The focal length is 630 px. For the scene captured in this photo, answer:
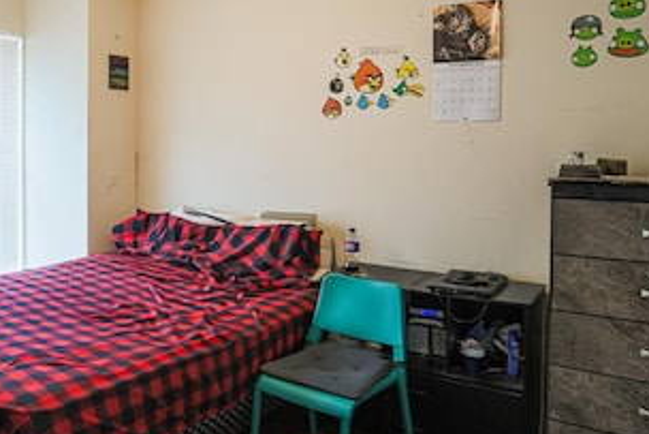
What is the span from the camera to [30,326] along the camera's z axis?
8.19 feet

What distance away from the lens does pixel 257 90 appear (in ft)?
12.5

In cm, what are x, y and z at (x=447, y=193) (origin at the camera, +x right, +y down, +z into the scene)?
(57, -13, 335)

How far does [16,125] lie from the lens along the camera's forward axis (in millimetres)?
4059

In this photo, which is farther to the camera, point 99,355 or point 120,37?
point 120,37

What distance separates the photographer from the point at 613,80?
3.00 metres

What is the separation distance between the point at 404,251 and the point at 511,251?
1.66ft

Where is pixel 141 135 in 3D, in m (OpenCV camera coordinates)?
(-1.28, -0.56, 4.24)

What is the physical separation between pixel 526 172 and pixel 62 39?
284 centimetres

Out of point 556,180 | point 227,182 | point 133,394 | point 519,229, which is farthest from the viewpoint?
point 227,182

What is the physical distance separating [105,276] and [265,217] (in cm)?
100

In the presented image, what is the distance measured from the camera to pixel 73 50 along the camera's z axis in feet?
12.5

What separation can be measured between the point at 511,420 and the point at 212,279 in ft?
4.88

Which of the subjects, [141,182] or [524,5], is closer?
[524,5]

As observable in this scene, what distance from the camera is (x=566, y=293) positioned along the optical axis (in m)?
2.70

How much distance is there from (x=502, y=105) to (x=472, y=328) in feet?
3.39

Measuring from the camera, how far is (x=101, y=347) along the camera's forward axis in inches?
91.8

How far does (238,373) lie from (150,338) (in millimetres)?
386

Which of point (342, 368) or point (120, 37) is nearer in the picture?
point (342, 368)

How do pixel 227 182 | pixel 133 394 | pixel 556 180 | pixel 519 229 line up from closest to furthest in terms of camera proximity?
pixel 133 394, pixel 556 180, pixel 519 229, pixel 227 182

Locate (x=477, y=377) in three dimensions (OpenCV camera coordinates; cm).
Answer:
(60, 65, 295)

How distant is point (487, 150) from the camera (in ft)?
10.6

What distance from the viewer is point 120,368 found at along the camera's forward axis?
2.19 metres
